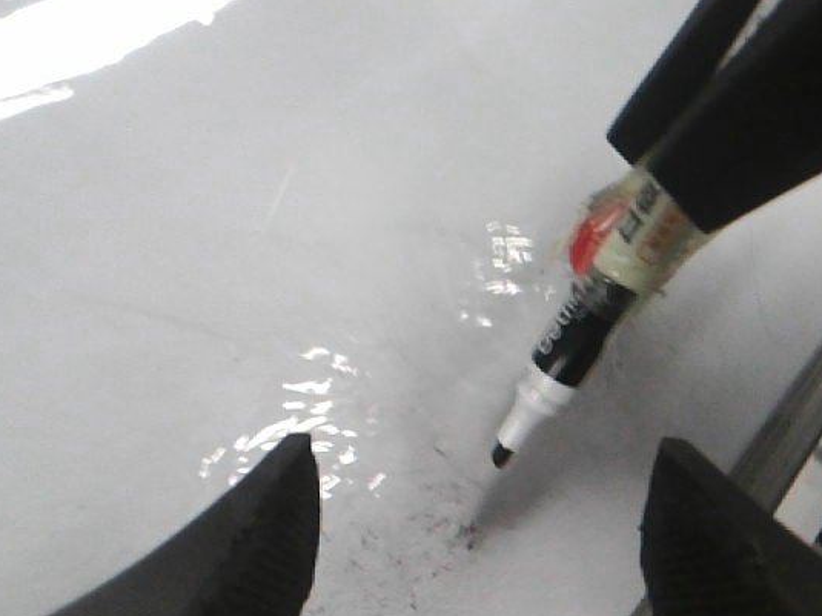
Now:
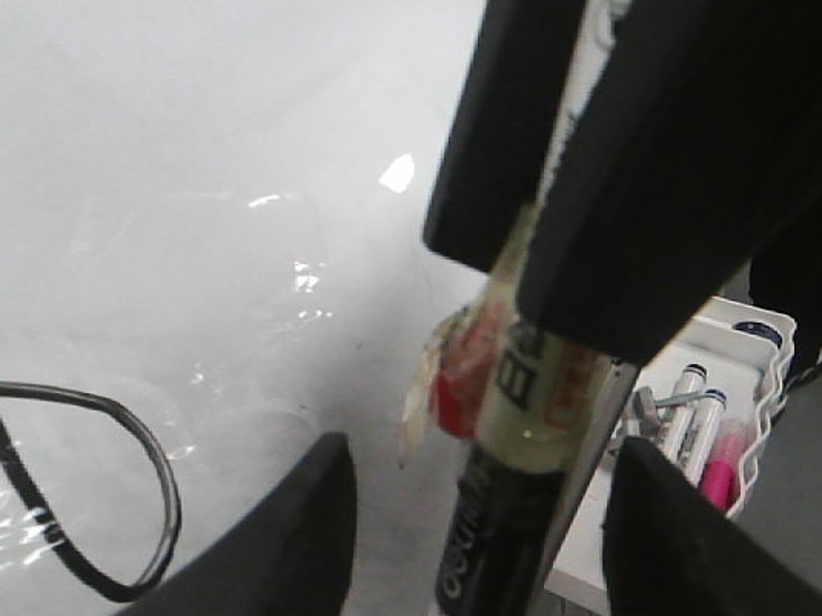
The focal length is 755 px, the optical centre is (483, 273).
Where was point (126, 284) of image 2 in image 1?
[494, 215]
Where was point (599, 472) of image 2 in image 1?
[815, 460]
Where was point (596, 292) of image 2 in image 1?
moved
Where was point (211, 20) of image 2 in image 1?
[555, 24]
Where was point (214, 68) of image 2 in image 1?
[555, 61]
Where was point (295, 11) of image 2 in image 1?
[613, 17]
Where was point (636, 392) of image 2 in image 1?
out of view
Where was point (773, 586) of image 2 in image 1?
on the gripper
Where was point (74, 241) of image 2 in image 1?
[465, 180]
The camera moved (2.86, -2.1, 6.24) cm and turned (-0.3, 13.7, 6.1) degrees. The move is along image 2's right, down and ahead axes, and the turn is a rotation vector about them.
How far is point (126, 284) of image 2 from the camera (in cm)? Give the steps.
Match in image 1: (494, 215)
Lens distortion: small
Without the rotation = (494, 215) rotated by (0.3, -13.7, -6.1) degrees = (304, 218)
Shift in x = 304 - 126 = 178 px
Pixels from centre = 304 - 483 = -179 px
Depth = (focal length · move right - pixels from centre · move ahead) / shift = (755 · 2.86 - (-179) · 6.24) / 178 = (2159.3 - (-1116.96)) / 178 = 3276.26 / 178 = 18.4 cm
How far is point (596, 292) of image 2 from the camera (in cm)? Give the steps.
Match in image 1: it moved, so can't triangulate
Estimated depth ≈ 8.5 cm
